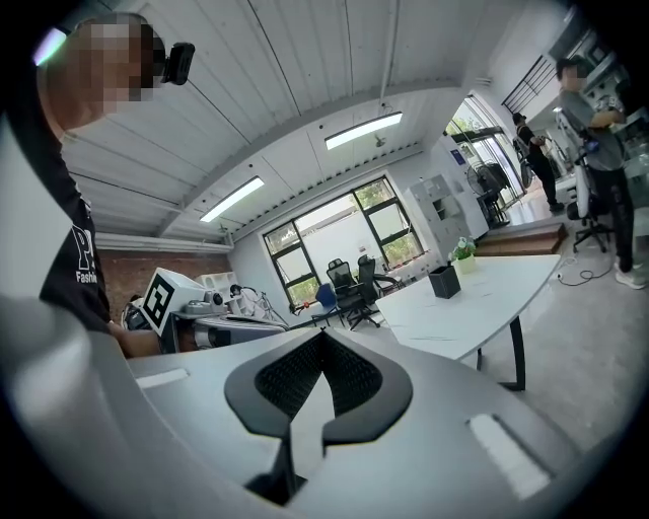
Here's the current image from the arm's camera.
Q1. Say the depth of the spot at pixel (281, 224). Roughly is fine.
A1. From the viewpoint of this photo, the spot at pixel (281, 224) is 3.9 m away.

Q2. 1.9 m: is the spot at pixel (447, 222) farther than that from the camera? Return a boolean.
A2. true

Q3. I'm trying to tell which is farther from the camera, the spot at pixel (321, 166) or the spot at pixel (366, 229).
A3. When the spot at pixel (321, 166) and the spot at pixel (366, 229) are compared by camera distance, the farther is the spot at pixel (366, 229).

